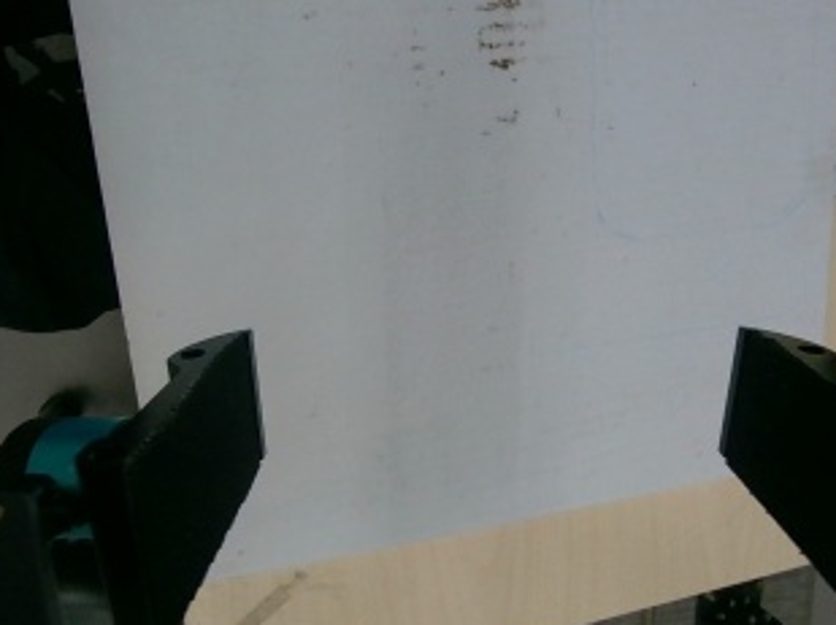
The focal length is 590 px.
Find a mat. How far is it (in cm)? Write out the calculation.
Pixel: (463, 271)
Endpoints: (120, 289), (823, 289)
Size in the image = 823 - 120 = 703 px
True size ≈ 49.6 cm
Distance from the camera = focal length * true size / size in the image = 590 * 49.6 / 703 = 41.6 cm
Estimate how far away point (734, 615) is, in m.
1.27
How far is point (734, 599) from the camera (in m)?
1.27
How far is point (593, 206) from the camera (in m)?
0.39
